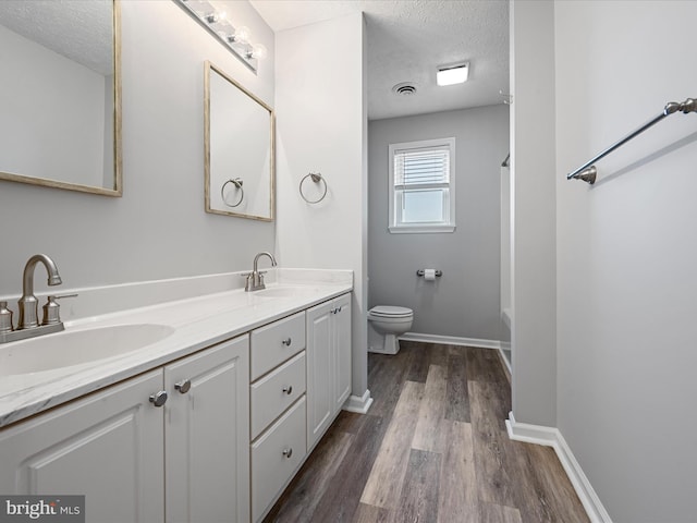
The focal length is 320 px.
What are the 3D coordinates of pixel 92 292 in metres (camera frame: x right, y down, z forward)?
(-0.90, 0.11, 1.11)

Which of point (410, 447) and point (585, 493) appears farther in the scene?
point (410, 447)

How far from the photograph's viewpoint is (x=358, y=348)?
2.07 m

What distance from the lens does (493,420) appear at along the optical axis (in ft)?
6.28

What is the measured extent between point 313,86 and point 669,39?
70.3 inches

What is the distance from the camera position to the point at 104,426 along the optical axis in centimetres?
62

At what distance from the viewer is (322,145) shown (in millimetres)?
2096

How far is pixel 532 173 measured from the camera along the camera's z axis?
1687mm

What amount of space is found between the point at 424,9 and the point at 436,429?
2.55 metres

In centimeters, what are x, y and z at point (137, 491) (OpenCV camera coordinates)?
(-45, 49, 68)

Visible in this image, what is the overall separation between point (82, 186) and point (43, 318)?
0.45 meters

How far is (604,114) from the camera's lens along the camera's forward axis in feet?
3.78

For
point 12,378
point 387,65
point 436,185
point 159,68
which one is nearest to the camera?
point 12,378

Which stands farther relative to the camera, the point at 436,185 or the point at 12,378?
the point at 436,185

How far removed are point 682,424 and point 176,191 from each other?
189 cm

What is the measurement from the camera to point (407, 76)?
9.14ft

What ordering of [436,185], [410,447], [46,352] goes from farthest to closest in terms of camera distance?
[436,185], [410,447], [46,352]

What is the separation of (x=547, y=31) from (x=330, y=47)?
1.25 m

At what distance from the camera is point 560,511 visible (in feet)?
4.04

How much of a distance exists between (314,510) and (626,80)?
186 centimetres

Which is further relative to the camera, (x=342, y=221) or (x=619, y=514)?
(x=342, y=221)

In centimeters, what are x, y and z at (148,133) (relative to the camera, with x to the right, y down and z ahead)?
(-84, -54, 133)

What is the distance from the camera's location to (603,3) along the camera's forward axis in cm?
115
